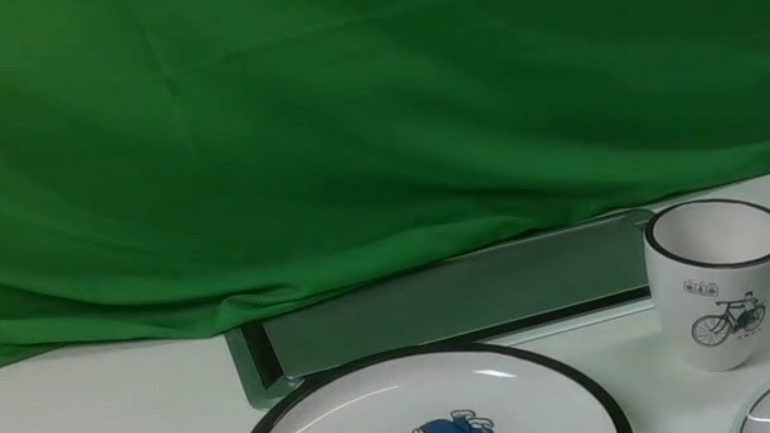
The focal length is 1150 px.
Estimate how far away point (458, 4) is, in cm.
68.6
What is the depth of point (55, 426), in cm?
61.4
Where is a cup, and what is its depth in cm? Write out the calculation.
Position in the image: (715, 239)
Opposite edges: (719, 199), (719, 370)
Size in pixels = 370 − 199 = 171 px
Real size ≈ 9.3 cm
Depth = focal length × real size ÷ size in pixels = 1150 × 9.3 ÷ 171 = 62.5 cm
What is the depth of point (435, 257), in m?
0.733
